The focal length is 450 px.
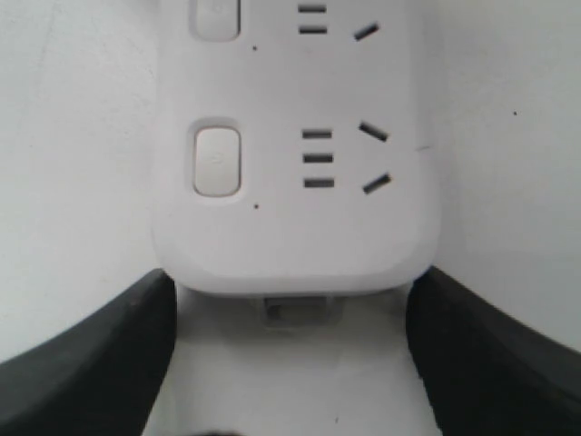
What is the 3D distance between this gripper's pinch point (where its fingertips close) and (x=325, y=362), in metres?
0.02

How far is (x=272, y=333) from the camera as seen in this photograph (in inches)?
5.03

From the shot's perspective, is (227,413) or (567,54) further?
(567,54)

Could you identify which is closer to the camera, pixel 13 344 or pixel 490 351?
pixel 490 351

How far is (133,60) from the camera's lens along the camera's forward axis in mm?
146

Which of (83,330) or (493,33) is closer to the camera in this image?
(83,330)

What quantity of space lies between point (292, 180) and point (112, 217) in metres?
0.07

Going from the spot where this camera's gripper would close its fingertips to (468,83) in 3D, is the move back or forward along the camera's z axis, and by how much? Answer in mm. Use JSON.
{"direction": "forward", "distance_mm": 31}

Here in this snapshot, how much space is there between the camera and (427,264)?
93mm

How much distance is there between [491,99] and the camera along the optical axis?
150 millimetres

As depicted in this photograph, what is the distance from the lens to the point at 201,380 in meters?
0.12

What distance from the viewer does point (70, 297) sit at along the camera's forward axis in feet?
0.42

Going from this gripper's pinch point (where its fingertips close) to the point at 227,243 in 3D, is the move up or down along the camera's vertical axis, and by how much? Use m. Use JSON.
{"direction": "up", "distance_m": 0.023}

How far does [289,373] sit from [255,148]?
2.66 inches

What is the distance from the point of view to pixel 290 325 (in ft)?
0.41

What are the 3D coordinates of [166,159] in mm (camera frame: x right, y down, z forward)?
(-26, -8, 95)

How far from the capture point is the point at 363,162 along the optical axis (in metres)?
0.10

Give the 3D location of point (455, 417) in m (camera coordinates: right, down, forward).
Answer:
(0.035, 0.046, 0.094)

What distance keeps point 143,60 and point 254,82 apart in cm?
6.4

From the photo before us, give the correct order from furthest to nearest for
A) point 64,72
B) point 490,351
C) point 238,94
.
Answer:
point 64,72
point 238,94
point 490,351

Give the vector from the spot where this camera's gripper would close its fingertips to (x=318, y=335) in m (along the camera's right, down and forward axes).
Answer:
(0.007, 0.008, 0.009)

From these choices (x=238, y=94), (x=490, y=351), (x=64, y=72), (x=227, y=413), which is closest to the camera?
(x=490, y=351)

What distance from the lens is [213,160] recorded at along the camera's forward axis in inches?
3.73

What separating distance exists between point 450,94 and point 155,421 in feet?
0.44

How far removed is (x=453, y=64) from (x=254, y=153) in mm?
92

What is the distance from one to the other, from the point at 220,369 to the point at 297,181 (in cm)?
6.3

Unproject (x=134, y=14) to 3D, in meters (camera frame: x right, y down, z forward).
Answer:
(-0.051, -0.061, 0.150)
